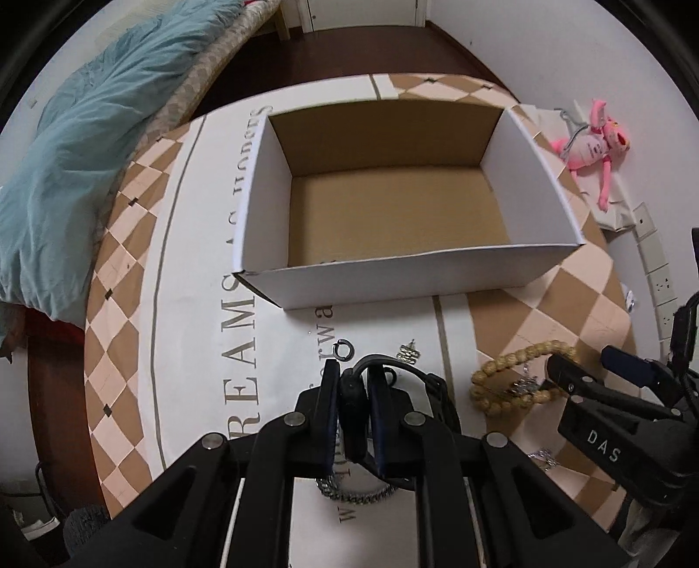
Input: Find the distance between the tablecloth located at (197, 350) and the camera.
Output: approx. 17.3 centimetres
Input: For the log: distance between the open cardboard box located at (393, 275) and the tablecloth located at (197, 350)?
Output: approx. 15.1 centimetres
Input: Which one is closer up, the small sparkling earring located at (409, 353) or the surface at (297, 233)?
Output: the small sparkling earring located at (409, 353)
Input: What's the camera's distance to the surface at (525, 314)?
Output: approx. 16.3 centimetres
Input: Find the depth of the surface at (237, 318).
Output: approx. 17.8 centimetres
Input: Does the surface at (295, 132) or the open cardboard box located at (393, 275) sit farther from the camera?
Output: the surface at (295, 132)
